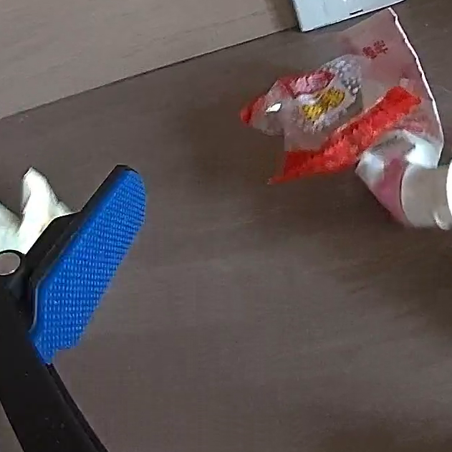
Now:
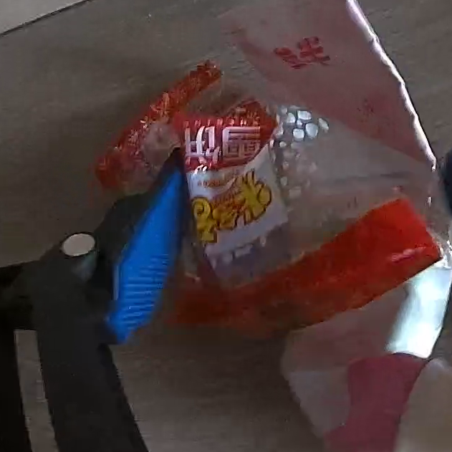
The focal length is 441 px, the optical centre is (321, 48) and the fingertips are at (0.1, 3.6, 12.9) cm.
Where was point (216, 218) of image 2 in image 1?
[317, 109]
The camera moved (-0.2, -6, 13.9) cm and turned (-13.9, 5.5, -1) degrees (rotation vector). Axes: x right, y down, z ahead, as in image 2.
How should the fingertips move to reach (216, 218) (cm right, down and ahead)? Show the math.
Match in image 1: (317, 109)
Lens distortion: significant, but it mostly cancels in the depth
Corrected for the turn = (317, 109) rotated by (13.9, -5.5, 1) degrees = (274, 1)
Shift in y = 1 - 218 = -217 px
Pixels from centre = 1 - 48 = -47 px
Depth = (focal length * move down - pixels from centre * move ahead) / shift = (441 * (-6) - (-47) * 13.9) / (-217) = (-2646 - (-653.3)) / (-217) = -1992.7 / (-217) = 9.2 cm
Right of the camera ~ -2.4 cm
Down from the camera ~ 3.8 cm
Offset = (right, down, depth) - fingertips = (-2.4, 3.8, 9.2) - (0.1, 3.6, 12.9) = (-2.5, 0.2, -3.7) cm
Between the fingers? maybe
